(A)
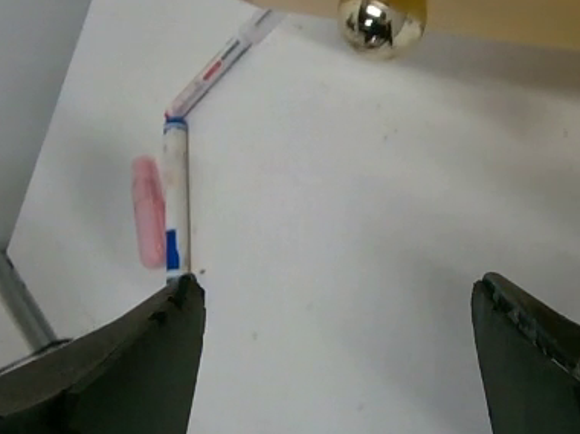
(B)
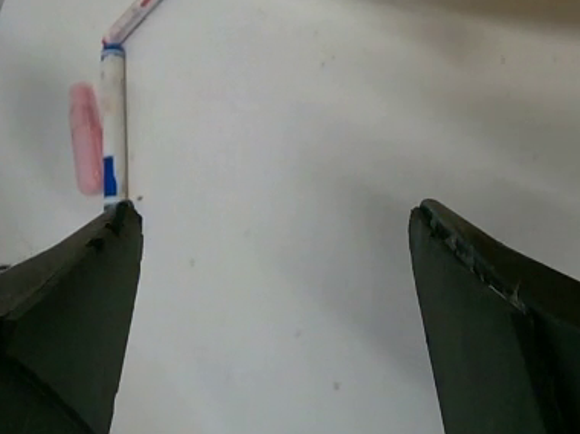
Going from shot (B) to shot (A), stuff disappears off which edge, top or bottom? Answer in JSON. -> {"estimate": "bottom"}
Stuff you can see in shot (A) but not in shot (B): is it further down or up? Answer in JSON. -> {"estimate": "up"}
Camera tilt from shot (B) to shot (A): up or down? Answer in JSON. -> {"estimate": "up"}
